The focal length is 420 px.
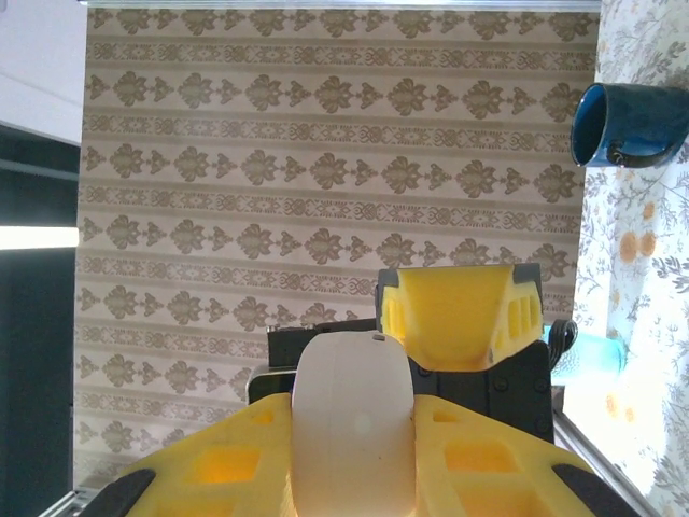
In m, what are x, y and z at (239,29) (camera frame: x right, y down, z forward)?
(-0.206, -0.435, 0.795)

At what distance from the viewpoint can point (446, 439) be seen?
7.0 cm

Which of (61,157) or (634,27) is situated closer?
(634,27)

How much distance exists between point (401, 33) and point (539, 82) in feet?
0.86

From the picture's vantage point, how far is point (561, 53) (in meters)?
0.73

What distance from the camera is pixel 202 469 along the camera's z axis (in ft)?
0.24

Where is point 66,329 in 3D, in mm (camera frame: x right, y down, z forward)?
(-1635, 411, 2416)

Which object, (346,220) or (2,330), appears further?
(2,330)

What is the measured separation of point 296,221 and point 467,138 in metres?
0.35

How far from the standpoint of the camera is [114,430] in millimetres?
864

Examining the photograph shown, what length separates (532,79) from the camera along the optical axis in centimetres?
74.0

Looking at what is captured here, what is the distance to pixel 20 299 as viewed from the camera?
2405 millimetres

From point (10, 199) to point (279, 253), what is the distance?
2.37 metres

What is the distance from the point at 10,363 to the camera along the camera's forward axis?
8.000 ft

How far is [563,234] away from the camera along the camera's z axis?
29.31 inches

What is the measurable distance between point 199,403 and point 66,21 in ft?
5.11

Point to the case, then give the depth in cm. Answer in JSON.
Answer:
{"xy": [353, 425], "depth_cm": 8.1}

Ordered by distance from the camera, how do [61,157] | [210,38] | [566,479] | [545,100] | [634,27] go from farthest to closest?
1. [61,157]
2. [210,38]
3. [545,100]
4. [634,27]
5. [566,479]
